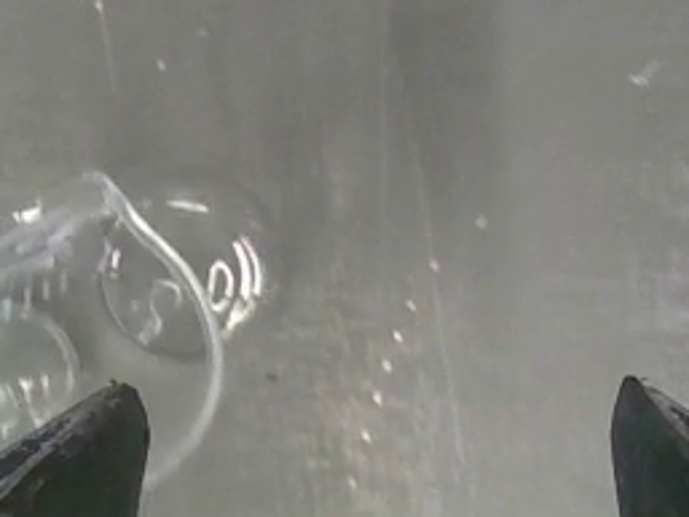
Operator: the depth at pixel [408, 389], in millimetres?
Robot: About 268 millimeters.
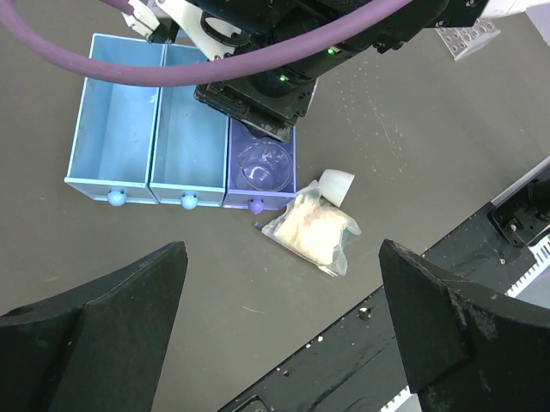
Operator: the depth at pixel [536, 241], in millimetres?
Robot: About 507 millimeters.
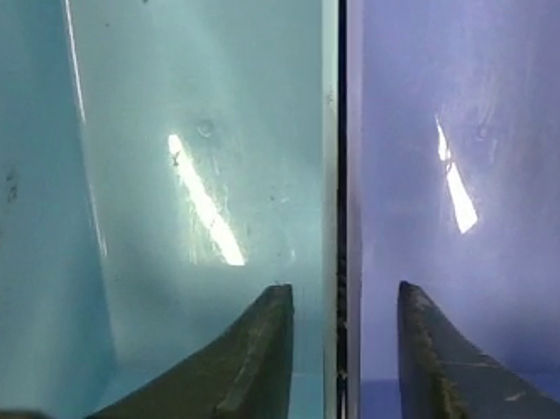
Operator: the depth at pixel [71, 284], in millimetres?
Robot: About 173 millimeters.
